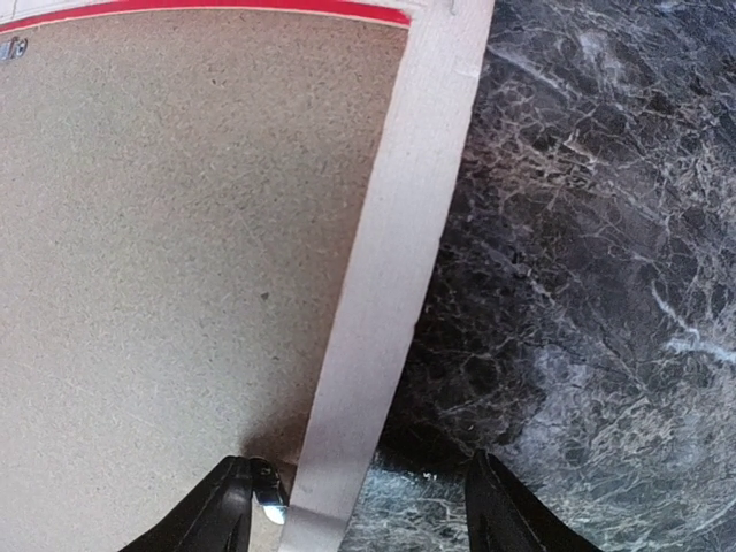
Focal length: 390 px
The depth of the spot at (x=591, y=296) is 89 millimetres.
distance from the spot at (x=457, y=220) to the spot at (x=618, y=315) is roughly 51 millimetres
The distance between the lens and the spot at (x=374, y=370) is 92 millimetres.
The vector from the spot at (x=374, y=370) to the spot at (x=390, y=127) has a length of 56 millimetres.
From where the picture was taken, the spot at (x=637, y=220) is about 84 millimetres away.
